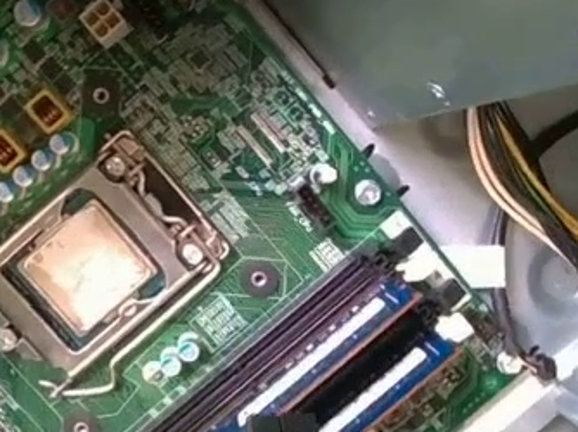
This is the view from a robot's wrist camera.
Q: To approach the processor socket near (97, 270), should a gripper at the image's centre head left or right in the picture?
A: left
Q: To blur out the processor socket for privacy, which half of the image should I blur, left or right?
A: left
